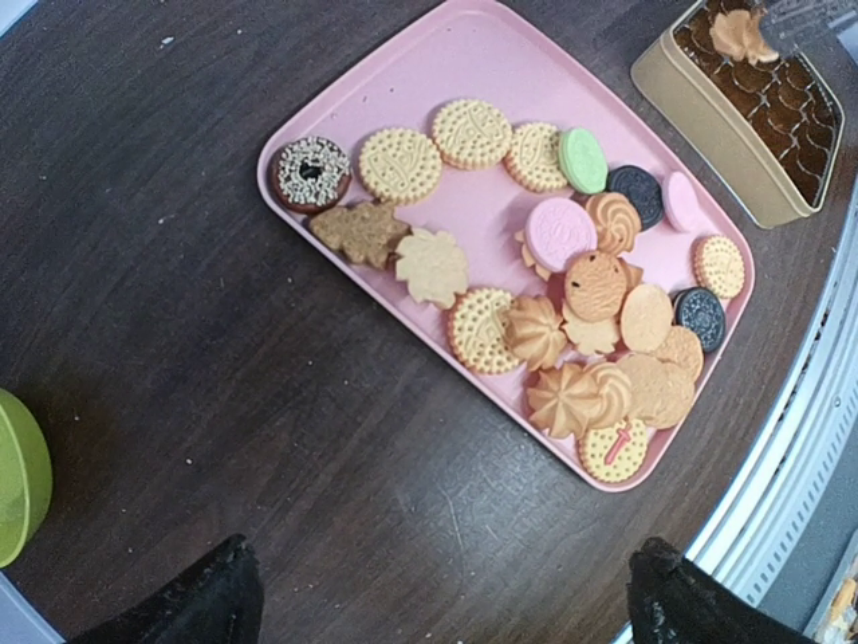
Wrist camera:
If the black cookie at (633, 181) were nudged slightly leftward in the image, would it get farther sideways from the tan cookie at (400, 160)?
no

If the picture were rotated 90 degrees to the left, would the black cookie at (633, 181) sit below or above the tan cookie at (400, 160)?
above

